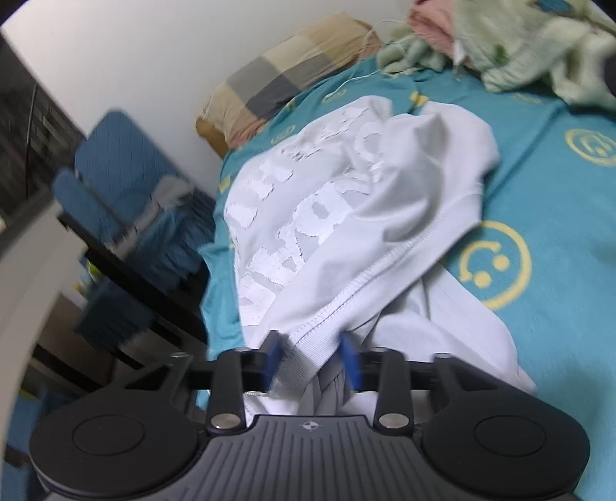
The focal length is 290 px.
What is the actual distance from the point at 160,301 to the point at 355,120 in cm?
72.5

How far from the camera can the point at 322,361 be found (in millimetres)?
141

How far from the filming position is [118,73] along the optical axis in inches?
31.98

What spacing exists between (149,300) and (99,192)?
74.4 centimetres

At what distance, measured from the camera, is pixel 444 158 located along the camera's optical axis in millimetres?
207

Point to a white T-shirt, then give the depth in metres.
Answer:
(347, 216), 0.181 metres

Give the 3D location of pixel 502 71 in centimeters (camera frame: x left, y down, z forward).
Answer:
(-30.2, -31.1, 29.2)

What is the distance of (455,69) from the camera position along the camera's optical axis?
397mm

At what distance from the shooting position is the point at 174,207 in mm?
866

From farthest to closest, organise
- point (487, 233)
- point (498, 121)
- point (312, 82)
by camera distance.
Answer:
point (312, 82) > point (498, 121) > point (487, 233)

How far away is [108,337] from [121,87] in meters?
1.091

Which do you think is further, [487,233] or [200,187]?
[200,187]

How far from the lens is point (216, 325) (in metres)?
0.335

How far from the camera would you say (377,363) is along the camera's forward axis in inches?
3.99

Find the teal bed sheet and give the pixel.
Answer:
[558,239]

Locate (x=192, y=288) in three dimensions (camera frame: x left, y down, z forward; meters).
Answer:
(0.575, 0.091, 1.313)

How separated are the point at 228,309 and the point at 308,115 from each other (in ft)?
1.792

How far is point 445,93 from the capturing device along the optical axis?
0.376 metres

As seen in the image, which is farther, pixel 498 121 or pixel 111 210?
pixel 111 210
